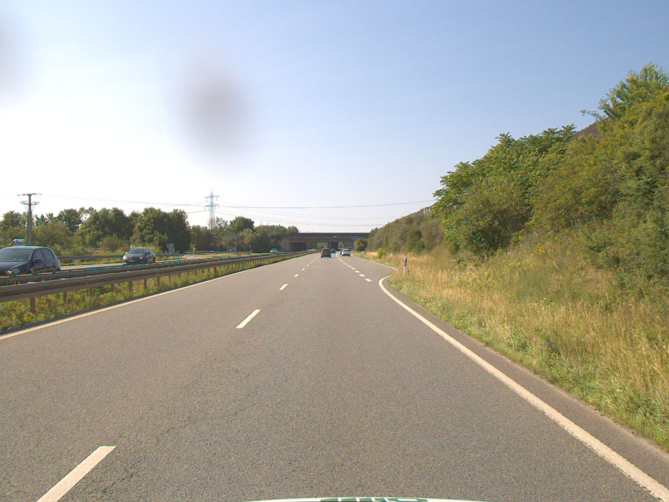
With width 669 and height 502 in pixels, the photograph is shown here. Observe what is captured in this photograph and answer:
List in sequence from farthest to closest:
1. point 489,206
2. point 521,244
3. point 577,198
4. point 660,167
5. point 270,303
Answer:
point 489,206 → point 521,244 → point 577,198 → point 270,303 → point 660,167

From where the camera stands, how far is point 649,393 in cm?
633

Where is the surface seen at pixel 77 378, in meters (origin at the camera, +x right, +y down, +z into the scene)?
(-3.00, 1.42, 7.91)

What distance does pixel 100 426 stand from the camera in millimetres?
5877

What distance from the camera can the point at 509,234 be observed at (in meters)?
32.4

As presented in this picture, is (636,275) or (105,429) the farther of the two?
(636,275)

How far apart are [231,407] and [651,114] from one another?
45.8 feet

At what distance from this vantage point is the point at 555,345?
9.20 m

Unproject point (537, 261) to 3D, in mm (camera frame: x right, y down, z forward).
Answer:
(6789, 331, 22605)

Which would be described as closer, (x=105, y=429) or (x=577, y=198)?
(x=105, y=429)

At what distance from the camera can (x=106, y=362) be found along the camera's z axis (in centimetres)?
904

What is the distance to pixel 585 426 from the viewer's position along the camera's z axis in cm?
593

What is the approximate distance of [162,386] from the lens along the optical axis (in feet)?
24.4

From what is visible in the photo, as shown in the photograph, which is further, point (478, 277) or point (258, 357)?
point (478, 277)

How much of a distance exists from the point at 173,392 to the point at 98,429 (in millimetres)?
1489

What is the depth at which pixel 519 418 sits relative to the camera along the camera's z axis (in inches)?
242

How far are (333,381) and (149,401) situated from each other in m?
2.13

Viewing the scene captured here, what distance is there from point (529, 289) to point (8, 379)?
13832mm

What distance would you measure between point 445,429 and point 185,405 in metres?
2.57

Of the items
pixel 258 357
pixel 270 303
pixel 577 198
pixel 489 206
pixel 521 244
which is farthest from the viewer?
pixel 489 206

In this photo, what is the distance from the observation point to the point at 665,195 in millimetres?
14302

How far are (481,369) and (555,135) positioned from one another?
104 feet

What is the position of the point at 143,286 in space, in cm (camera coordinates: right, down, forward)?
(-724, 127, 2558)
